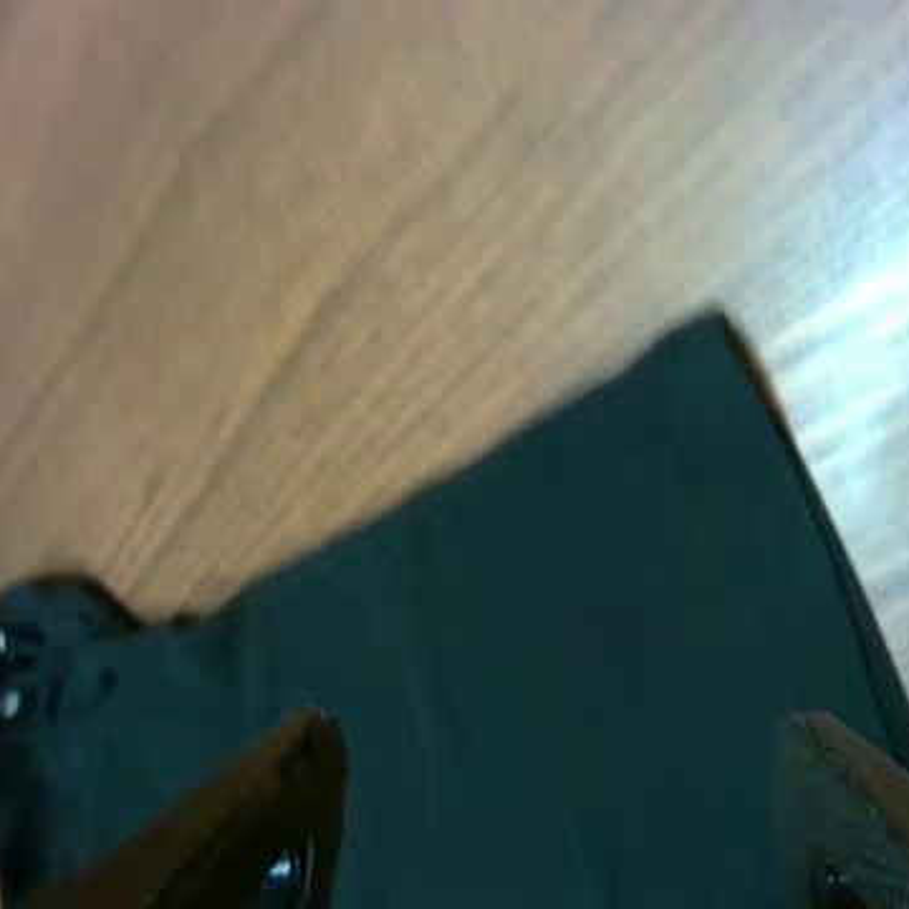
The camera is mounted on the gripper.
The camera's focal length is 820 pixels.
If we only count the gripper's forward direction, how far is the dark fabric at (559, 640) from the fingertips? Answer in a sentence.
Along the tool axis, the dark fabric at (559, 640) sits beyond the tool tip by 16.1 cm.
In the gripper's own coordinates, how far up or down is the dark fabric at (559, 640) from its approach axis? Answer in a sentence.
The TCP, moving up or down in gripper coordinates to center on the dark fabric at (559, 640), needs to go 10.8 cm down.
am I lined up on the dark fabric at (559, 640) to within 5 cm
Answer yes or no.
No.
